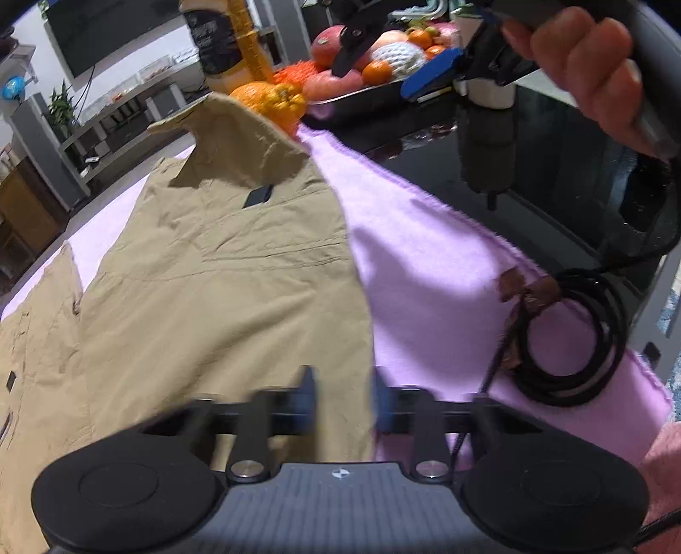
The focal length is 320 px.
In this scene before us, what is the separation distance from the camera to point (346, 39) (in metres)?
0.12

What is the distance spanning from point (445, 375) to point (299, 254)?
12.7 centimetres

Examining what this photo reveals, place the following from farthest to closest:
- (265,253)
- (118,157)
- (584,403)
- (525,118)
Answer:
(118,157), (525,118), (265,253), (584,403)

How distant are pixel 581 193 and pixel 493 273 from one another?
14.5cm

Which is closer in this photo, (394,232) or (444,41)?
(394,232)

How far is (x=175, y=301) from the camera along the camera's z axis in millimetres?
220

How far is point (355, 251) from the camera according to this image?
0.21 meters

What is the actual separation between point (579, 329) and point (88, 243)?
542 mm

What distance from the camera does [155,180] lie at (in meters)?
0.36

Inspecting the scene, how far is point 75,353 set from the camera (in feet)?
0.61

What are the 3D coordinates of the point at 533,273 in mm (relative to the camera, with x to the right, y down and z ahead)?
(118, -18, 170)

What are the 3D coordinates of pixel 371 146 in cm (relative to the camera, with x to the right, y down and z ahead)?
(3.0, -15.8, 29.5)

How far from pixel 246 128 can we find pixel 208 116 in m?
0.06

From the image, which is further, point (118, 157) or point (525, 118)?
point (118, 157)

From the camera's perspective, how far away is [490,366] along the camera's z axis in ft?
0.49

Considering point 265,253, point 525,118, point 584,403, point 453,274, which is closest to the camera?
point 584,403

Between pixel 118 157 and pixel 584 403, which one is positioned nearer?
pixel 584 403

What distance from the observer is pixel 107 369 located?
0.20 m

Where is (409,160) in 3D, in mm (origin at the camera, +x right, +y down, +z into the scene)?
(62, -130, 268)

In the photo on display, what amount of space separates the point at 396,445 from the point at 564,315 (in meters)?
0.12

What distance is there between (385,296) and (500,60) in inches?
6.30

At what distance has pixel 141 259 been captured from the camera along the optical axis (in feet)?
0.86

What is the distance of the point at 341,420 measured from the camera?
5.81 inches
